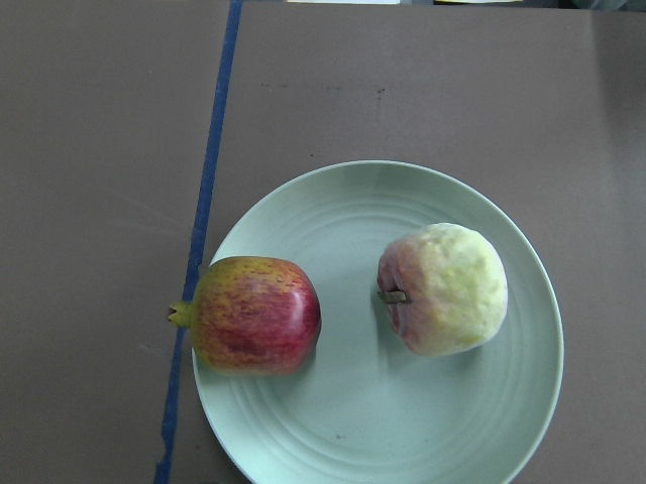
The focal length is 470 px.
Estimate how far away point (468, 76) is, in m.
0.367
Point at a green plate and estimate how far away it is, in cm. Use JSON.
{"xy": [405, 445], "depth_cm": 29.5}
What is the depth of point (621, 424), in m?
0.299
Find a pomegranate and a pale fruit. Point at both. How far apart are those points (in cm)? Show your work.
Pomegranate: pixel (256, 315), depth: about 25.1 cm
Pale fruit: pixel (448, 288), depth: about 25.1 cm
Gap in the image plane: about 10.4 cm
Depth gap = 25.1 - 25.1 = 0.0 cm
Straight-line distance = sqrt(gap in the image plane^2 + depth gap^2) = sqrt(10.4^2 + 0.0^2) = 10.4 cm
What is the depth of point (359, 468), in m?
0.291
